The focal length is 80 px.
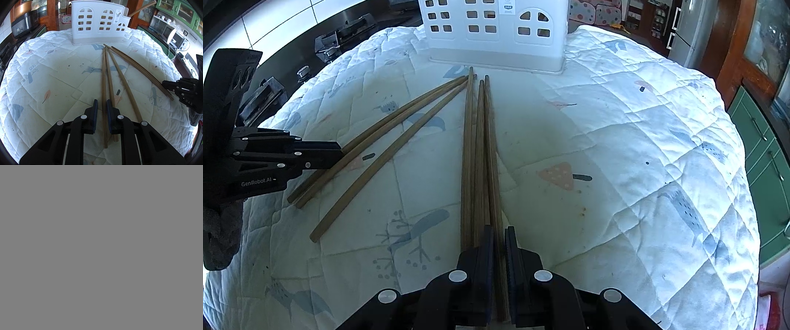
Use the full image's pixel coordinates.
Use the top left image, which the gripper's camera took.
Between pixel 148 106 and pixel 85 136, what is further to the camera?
pixel 148 106

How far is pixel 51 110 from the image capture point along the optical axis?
10.7 centimetres

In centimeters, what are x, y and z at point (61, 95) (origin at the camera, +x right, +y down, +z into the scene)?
(-7.4, 2.3, 12.5)

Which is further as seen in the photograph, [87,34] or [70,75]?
[87,34]

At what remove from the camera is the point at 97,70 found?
0.168 m

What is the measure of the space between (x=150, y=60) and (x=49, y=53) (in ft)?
1.089

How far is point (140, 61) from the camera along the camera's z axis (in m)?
0.215

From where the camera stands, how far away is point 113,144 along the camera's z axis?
0.092m

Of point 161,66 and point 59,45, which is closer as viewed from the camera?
point 59,45

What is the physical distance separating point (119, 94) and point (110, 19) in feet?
0.686

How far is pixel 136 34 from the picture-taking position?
348mm

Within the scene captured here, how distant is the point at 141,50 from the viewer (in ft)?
0.852

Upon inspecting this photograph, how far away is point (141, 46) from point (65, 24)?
3.749 meters

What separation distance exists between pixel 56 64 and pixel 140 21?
1.429 m

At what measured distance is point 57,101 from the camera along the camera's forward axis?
0.384 feet

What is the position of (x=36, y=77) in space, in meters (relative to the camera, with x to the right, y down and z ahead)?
(-0.152, -0.011, 0.134)

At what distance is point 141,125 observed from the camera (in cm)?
6.1
